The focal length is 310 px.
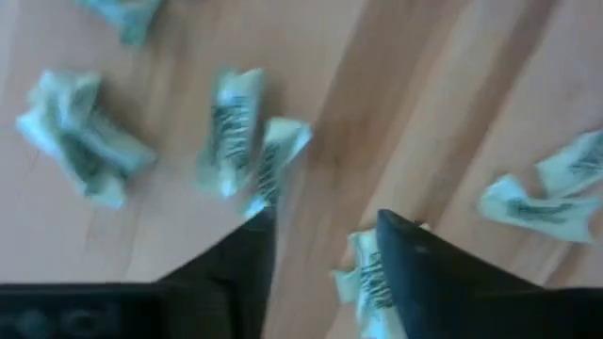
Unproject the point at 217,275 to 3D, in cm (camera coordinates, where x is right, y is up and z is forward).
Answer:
(-1.8, -2.1, 6.2)

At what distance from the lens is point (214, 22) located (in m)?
0.135

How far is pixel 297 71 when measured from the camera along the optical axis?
0.473ft

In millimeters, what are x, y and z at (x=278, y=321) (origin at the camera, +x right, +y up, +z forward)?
(-15, -89, 182)

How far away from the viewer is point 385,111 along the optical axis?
0.154m

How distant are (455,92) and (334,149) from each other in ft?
0.224

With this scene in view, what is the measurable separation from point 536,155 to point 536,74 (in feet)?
0.145

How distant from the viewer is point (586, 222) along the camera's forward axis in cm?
18.3

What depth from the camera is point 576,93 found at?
0.161 meters

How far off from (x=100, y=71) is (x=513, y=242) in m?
0.240

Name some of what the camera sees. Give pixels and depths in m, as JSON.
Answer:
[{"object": "crumpled packet", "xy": [363, 283], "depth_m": 0.166}]

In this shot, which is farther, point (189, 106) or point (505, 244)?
point (505, 244)

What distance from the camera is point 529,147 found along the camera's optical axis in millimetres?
167

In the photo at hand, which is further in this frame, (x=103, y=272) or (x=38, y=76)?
(x=103, y=272)

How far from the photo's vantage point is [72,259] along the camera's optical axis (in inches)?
6.25

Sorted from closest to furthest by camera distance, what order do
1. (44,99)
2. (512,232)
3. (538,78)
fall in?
(44,99) < (538,78) < (512,232)

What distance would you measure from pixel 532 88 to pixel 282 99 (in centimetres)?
13.1

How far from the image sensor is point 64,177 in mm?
147
